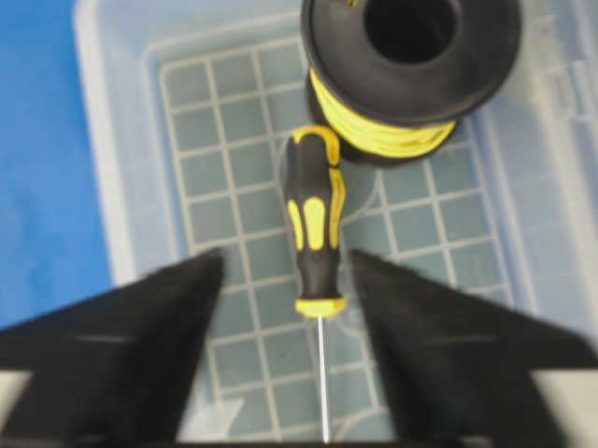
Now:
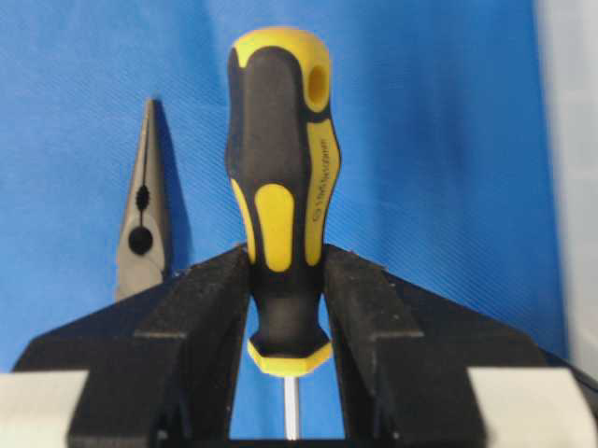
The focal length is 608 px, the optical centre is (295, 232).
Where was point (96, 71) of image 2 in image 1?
out of view
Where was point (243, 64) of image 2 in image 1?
moved
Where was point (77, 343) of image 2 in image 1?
on the gripper
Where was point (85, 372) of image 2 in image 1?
on the gripper
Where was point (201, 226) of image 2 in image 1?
out of view
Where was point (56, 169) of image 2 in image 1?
out of view
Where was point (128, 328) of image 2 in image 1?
on the gripper
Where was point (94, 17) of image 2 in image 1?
out of view
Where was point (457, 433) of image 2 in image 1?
on the gripper
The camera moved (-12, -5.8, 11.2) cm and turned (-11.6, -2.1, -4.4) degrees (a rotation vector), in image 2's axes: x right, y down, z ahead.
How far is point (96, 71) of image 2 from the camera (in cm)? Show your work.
In image 1: out of view, so can't triangulate
Depth ~ 21.9 cm
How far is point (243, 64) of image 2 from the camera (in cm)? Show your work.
In image 1: it moved, so can't triangulate
Depth ~ 11.7 cm
